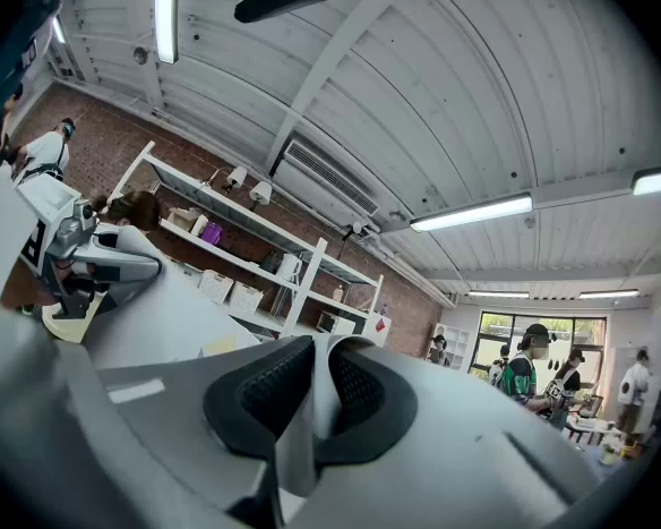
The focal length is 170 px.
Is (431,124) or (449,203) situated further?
(449,203)

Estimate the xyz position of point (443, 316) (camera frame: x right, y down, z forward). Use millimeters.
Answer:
(3411, 1593, 4624)

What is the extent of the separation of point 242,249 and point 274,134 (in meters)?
1.457

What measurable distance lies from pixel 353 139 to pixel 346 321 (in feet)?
6.492

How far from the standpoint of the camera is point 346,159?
1.728 meters

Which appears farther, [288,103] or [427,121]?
[288,103]

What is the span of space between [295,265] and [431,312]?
172.37 inches

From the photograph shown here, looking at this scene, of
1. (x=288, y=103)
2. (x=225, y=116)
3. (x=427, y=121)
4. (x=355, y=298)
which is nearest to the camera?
(x=427, y=121)

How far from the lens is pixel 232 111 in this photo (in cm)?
137.4

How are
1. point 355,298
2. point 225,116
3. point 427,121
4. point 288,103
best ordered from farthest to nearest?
point 355,298 > point 225,116 > point 288,103 > point 427,121

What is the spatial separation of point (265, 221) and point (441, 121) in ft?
5.703

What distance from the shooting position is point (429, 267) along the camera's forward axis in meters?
3.607

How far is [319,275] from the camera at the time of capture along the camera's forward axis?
8.203 feet

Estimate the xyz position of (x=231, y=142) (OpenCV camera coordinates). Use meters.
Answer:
(-1.405, -1.756, 1.876)

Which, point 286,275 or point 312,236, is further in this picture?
point 312,236

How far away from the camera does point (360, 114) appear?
3.874 ft

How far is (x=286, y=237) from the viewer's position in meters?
1.575

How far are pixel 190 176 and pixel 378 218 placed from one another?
273.0 centimetres

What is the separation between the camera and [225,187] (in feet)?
4.444

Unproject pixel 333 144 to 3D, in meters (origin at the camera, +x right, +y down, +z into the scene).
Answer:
(0.038, -1.061, 1.314)

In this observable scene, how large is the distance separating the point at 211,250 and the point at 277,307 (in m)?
1.155

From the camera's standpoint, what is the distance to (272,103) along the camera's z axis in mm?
1246

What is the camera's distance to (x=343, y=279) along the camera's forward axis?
2655 millimetres
